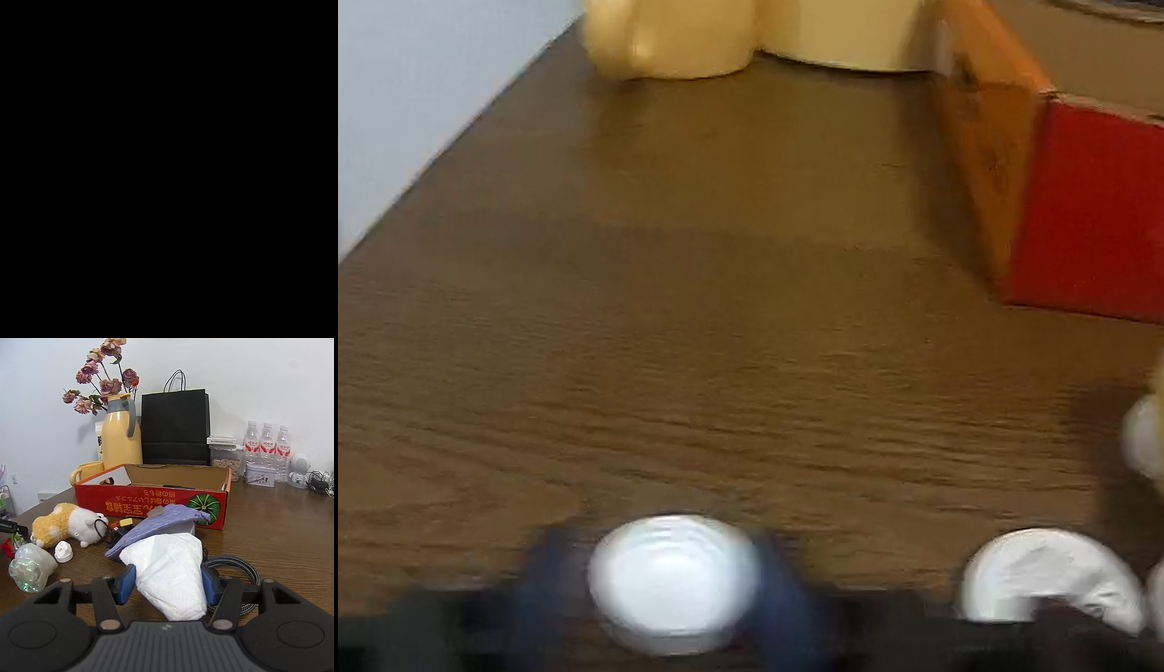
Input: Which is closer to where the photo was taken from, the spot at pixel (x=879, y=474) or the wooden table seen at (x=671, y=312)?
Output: spot at pixel (x=879, y=474)
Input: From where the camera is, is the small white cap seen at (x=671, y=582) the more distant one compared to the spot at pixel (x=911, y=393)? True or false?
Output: False
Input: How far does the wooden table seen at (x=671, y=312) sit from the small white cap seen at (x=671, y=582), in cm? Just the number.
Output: 10.8
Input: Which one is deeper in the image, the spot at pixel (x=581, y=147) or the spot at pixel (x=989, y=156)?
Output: spot at pixel (x=581, y=147)
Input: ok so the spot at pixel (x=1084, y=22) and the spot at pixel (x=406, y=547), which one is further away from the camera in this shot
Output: spot at pixel (x=1084, y=22)
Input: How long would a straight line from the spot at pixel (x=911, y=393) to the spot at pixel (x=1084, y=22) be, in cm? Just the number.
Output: 30.1
